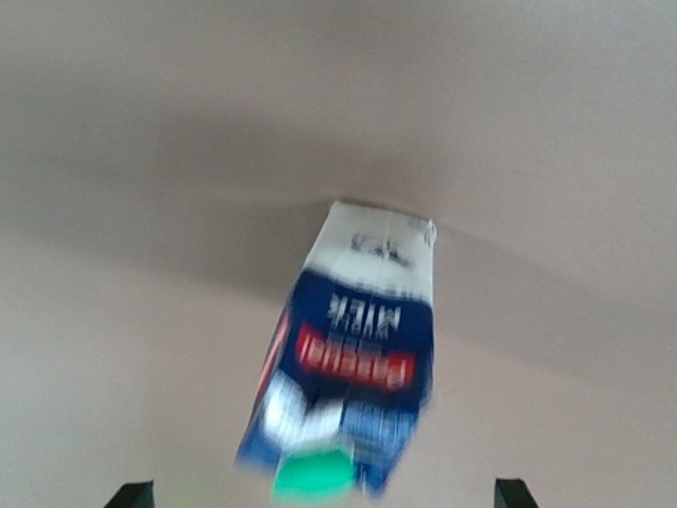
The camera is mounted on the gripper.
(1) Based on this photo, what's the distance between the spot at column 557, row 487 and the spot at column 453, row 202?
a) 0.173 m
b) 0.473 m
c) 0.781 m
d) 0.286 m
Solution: d
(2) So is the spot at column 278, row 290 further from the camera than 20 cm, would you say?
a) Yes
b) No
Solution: a
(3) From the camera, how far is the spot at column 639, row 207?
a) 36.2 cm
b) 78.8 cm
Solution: a
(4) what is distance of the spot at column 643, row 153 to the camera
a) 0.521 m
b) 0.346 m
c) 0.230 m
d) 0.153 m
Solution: b
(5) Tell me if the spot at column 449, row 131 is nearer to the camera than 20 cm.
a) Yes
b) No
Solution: b
